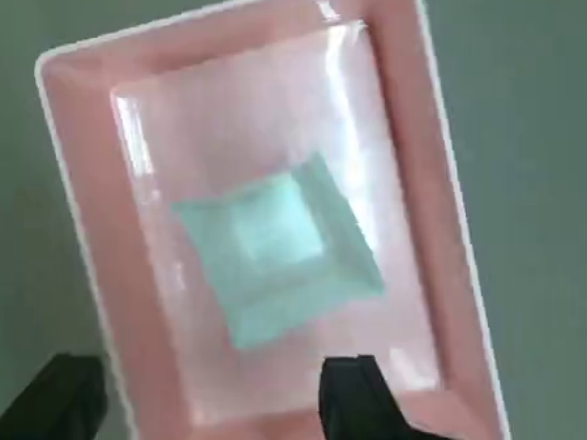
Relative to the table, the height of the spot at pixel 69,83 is 0.07 metres.
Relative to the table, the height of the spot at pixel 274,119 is 0.00 metres.
